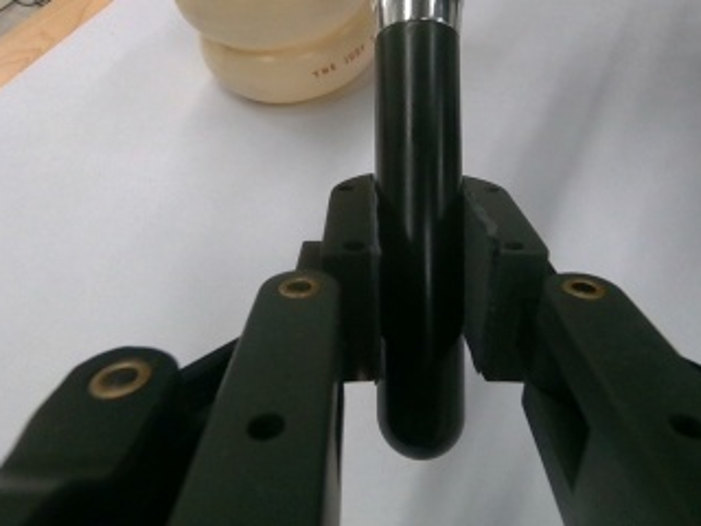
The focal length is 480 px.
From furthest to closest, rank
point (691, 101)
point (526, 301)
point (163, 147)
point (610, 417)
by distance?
1. point (163, 147)
2. point (691, 101)
3. point (526, 301)
4. point (610, 417)

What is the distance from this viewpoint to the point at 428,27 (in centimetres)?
8.5

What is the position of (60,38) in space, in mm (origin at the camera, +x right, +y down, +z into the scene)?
(-216, -168, 368)

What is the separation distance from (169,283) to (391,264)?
0.501ft

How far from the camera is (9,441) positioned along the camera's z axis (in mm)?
189

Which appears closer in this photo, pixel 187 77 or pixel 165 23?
pixel 187 77

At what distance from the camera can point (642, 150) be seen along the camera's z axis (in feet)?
0.663

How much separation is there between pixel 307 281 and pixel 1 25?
1860 mm

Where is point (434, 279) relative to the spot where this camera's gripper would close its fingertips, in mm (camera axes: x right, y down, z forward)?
(-4, -4, -27)

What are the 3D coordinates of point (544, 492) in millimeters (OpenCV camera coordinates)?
(61, 72, 144)

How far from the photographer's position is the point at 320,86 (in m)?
0.237

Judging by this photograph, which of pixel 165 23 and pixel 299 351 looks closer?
pixel 299 351

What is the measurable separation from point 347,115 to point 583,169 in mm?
118

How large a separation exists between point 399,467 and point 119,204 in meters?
0.182

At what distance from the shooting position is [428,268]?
3.28 inches

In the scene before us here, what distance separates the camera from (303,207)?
219 mm

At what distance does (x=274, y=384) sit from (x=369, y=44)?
225mm

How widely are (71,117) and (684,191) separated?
0.318 meters

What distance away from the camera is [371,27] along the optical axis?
0.774ft

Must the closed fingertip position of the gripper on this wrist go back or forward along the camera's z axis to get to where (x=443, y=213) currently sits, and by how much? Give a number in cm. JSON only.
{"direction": "back", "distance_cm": 2.7}

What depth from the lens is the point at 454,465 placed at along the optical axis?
15.3cm

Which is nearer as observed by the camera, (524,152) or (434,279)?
(434,279)

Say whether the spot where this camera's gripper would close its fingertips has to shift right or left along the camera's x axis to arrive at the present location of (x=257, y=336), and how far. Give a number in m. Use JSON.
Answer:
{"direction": "left", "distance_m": 0.030}

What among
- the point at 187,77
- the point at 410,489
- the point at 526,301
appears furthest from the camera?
the point at 187,77

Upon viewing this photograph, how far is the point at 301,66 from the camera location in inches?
8.95

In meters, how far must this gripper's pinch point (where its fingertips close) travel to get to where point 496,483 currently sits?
0.079

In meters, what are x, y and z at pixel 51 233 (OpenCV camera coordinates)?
(-0.144, -0.014, 0.239)
